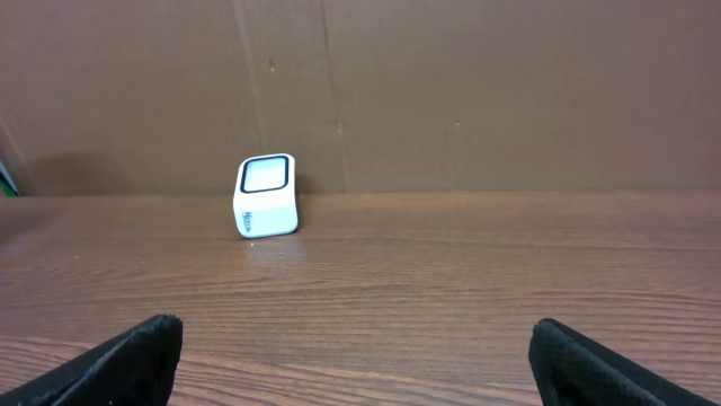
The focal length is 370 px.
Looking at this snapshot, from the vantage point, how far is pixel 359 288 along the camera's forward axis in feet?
1.343

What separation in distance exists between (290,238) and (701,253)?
499 millimetres

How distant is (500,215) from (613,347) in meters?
0.246

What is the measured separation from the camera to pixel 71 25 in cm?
64.6

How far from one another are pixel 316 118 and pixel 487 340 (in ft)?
1.436

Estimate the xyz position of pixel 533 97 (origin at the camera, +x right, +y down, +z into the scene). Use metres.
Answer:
(0.258, -0.152, 0.532)

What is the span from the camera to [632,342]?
30.6 centimetres

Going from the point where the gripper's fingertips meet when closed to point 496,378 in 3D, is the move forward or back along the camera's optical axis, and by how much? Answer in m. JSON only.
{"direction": "forward", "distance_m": 0.193}

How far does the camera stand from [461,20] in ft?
1.675

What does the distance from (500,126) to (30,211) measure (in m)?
0.921

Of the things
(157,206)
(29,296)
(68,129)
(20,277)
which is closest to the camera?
(29,296)

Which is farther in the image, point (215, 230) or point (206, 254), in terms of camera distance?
point (215, 230)

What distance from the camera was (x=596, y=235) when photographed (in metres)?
0.459

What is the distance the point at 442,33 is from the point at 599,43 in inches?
8.24

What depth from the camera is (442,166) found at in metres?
0.608

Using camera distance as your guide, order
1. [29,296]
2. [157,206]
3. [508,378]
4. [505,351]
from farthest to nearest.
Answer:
1. [157,206]
2. [29,296]
3. [505,351]
4. [508,378]

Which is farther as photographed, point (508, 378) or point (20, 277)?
point (20, 277)

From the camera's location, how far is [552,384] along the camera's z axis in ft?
0.278

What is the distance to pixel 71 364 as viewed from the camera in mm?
65

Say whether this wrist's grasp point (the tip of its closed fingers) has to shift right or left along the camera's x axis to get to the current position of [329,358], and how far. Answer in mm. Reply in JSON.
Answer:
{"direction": "left", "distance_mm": 25}

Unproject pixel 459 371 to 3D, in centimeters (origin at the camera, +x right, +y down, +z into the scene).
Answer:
(8.3, 13.9, 29.8)

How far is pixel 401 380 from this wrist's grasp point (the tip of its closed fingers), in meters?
0.232

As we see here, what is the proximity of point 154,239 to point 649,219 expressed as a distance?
2.336ft

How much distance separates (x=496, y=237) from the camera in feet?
1.566

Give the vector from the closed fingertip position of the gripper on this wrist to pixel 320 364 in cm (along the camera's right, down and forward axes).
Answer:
(-3.2, 10.8, 22.3)

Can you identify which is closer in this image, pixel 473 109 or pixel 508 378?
pixel 508 378

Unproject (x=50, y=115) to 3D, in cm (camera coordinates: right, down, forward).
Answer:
(-63.5, -17.8, 74.8)
